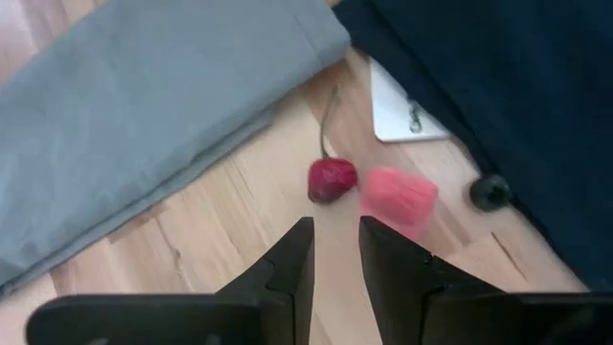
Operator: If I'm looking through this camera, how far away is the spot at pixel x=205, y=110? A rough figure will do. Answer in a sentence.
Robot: Its depth is about 6 in.
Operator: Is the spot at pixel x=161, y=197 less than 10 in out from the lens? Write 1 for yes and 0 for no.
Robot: 1
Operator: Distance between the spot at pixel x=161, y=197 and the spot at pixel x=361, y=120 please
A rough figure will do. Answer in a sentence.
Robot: It comes to 4 in.
